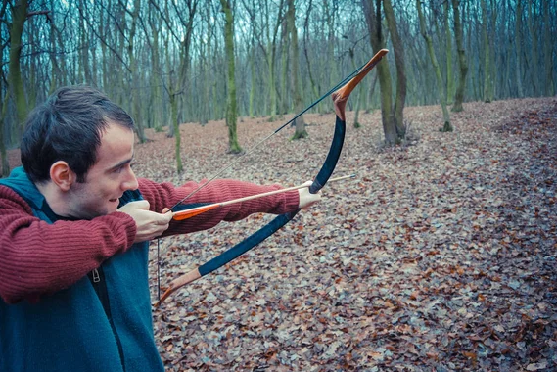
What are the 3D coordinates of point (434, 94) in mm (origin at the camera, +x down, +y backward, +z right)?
(-7786, -31481, 13252)

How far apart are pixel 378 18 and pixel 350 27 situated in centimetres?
1621

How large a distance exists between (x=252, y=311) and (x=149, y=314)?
2840 millimetres

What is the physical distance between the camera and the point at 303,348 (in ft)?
11.1

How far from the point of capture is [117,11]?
54.4ft

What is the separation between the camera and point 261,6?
21.8 m

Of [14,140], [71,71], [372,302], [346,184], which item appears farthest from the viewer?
[14,140]

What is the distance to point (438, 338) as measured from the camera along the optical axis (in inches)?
126

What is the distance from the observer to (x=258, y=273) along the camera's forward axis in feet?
15.6

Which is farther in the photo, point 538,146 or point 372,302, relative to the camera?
point 538,146

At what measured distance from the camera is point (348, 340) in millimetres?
3389

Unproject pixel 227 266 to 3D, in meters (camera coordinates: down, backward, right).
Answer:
(1.09, -5.00, -0.69)

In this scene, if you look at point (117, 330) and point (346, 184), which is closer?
point (117, 330)

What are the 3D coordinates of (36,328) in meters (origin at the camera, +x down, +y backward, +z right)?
(0.38, -0.98, -0.64)

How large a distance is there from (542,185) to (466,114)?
8.14m

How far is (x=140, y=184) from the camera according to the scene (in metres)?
1.42

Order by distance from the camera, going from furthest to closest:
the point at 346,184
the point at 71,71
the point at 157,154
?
1. the point at 71,71
2. the point at 157,154
3. the point at 346,184

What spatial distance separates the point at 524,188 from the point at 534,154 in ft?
6.53

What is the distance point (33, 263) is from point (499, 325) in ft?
11.8

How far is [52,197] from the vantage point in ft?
3.45

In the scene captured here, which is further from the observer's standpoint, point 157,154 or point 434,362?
point 157,154

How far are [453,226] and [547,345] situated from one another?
2416 mm

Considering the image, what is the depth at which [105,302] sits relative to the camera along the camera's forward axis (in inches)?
43.3
